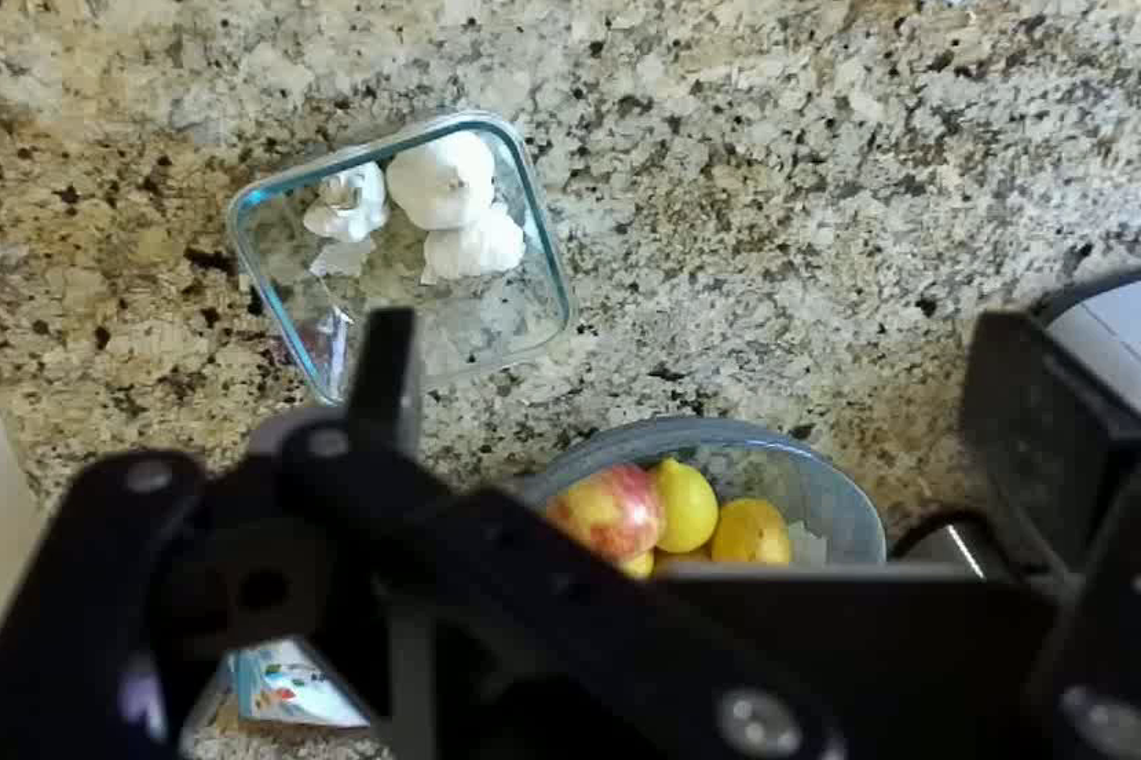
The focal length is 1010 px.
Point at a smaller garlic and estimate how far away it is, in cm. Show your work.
Location: (346, 214)
Edge pixels: (303, 223), (384, 193)
Size in pixels = sqrt((384 - 303)^2 + (223 - 193)^2) = 86 px
Actual size ≈ 5.1 cm
Depth = focal length * actual size / size in pixels = 1010 * 5.1 / 86 = 59.9 cm
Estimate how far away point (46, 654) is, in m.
0.083
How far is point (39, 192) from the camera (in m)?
0.573
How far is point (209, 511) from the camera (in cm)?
10.9
